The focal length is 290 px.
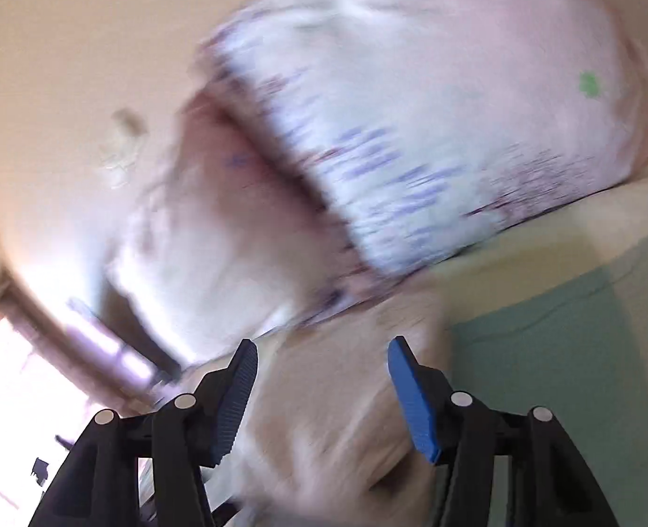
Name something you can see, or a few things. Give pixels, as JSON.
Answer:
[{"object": "sweater", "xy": [337, 415]}]

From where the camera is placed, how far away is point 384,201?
29.6 cm

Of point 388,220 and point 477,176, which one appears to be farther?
point 388,220

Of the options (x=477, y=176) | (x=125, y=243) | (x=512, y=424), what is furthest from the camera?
(x=125, y=243)

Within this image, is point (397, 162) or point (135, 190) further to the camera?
point (135, 190)

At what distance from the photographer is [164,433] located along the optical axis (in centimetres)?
5.6

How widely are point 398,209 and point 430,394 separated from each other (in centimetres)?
24.3

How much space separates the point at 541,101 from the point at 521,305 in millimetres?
168

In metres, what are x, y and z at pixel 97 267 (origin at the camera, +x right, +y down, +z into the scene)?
(-0.744, 0.009, 0.737)

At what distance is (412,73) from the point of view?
189 millimetres

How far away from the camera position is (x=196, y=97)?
0.322m

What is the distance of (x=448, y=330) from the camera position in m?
0.231

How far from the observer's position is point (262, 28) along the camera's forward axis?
23.0 cm

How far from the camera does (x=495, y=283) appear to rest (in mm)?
220

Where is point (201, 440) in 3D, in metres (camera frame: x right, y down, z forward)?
(-0.032, 0.047, 0.061)

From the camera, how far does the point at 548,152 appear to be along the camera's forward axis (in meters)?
0.185

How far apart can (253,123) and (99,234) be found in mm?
655

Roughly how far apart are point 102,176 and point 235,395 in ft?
2.364
